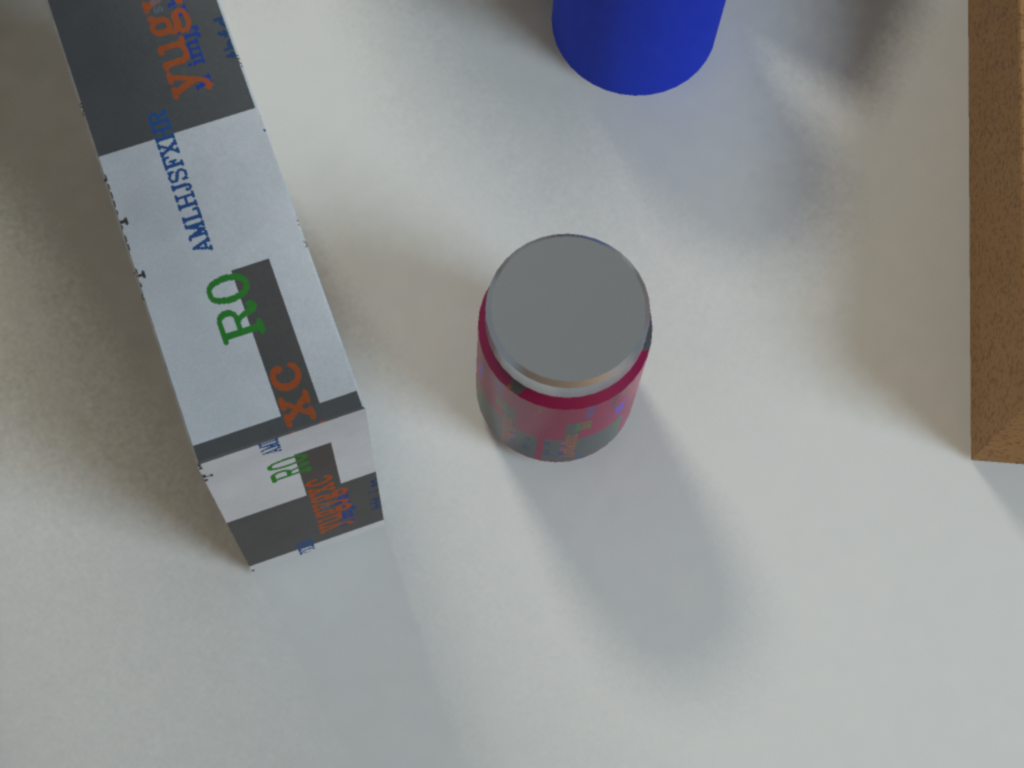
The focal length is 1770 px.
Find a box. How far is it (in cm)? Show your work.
Pixel: (223, 273)
Opposite edges: (139, 289), (302, 234)
Size in pixels = sqrt((302 - 139)^2 + (289 - 234)^2) = 172 px
Actual size ≈ 5.6 cm
Distance from the camera = focal length * actual size / size in pixels = 1770 * 5.6 / 172 = 57.6 cm
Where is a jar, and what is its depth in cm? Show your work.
Pixel: (561, 347)
Opposite edges: (477, 342), (648, 353)
Size in pixels = sqrt((648 - 477)^2 + (353 - 342)^2) = 171 px
Actual size ≈ 6.4 cm
Distance from the camera = focal length * actual size / size in pixels = 1770 * 6.4 / 171 = 66.2 cm
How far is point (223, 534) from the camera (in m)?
0.723
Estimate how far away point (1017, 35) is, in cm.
72.3
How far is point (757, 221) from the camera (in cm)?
77.3
